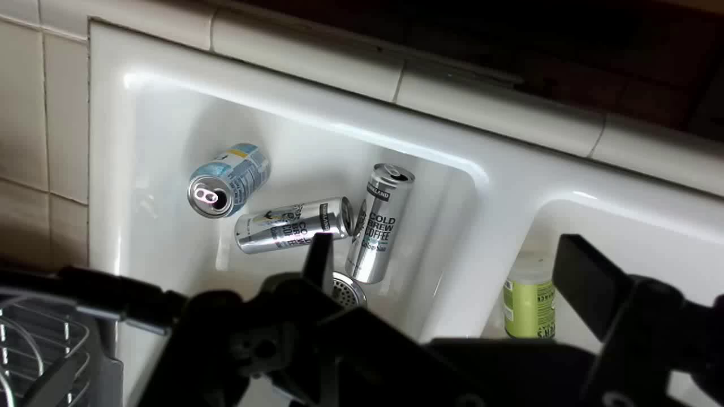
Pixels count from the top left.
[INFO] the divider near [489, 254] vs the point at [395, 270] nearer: divider near [489, 254]
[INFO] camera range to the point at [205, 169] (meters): 0.460
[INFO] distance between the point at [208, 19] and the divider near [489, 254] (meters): 0.298
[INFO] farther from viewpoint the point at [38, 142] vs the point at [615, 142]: point at [38, 142]
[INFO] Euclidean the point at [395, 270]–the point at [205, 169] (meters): 0.283
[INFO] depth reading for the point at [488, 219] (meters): 0.343
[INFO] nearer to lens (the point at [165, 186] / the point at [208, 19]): point at [208, 19]
